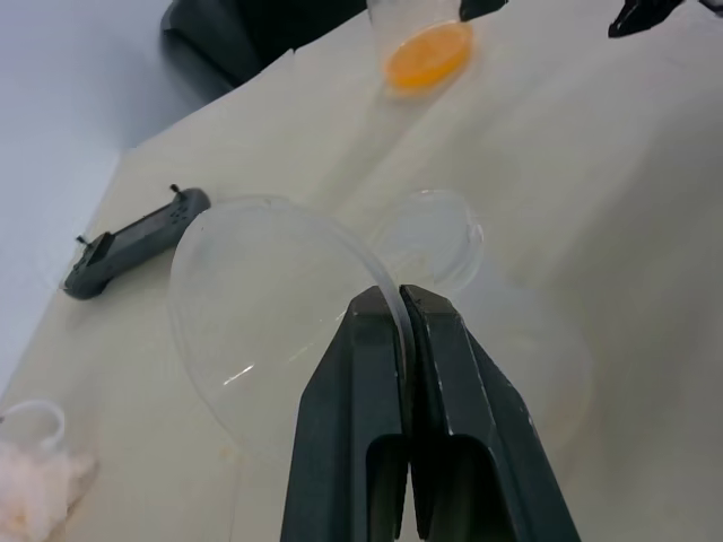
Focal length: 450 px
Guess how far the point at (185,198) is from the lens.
It's roughly 51.5 centimetres from the lens.
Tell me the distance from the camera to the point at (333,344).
It's 7.3 centimetres away.
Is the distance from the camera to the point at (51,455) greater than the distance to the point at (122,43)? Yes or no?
No.
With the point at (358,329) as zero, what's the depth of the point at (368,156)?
Roughly 35.9 centimetres farther from the camera.
